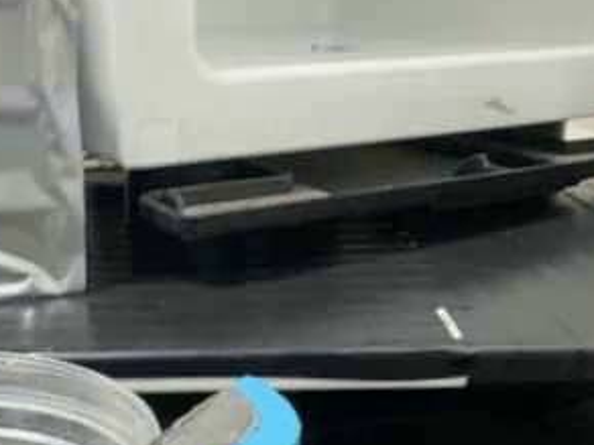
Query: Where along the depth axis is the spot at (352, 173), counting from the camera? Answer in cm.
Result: 43.7
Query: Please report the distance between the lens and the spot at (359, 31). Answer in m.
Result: 0.684
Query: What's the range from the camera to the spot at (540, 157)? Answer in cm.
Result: 47.6
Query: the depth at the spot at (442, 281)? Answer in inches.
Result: 13.4
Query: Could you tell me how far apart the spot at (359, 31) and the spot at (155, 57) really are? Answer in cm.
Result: 36.2
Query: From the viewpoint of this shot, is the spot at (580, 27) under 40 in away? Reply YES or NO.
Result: YES.
